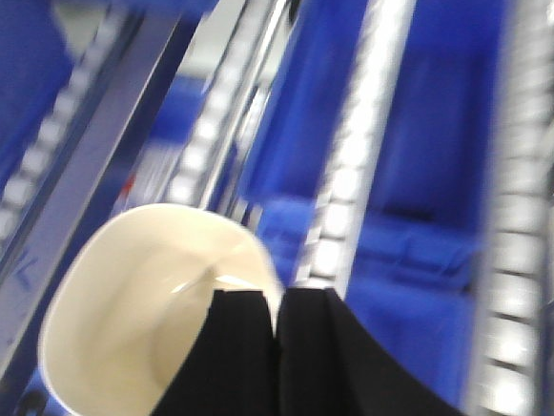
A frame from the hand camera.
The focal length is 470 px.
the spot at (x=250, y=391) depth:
7.7cm
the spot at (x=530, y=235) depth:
37.6cm
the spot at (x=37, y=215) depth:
46.0cm
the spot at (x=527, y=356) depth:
33.5cm
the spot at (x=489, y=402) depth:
32.6cm
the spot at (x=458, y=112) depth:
83.2cm
